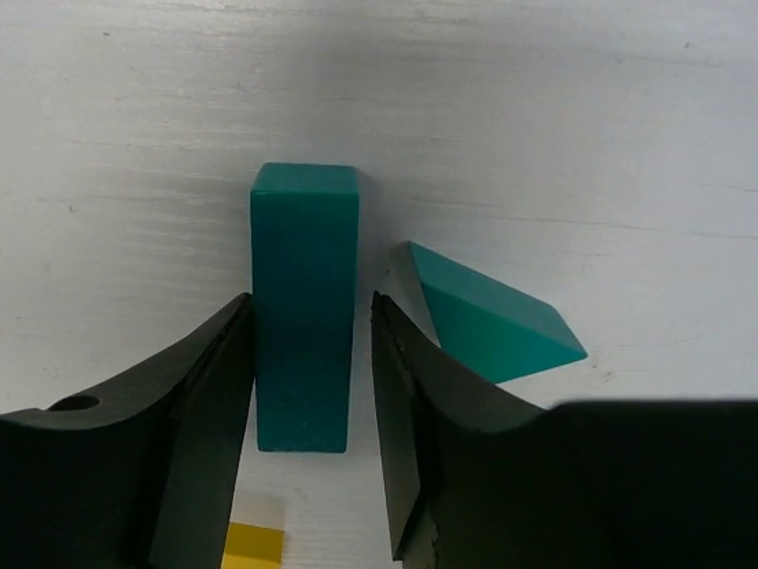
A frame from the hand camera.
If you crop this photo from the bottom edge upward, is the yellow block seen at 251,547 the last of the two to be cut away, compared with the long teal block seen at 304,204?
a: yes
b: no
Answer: b
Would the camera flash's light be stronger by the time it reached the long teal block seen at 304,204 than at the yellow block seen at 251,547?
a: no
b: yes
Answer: b
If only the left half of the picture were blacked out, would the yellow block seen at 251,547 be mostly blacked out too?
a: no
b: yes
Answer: b
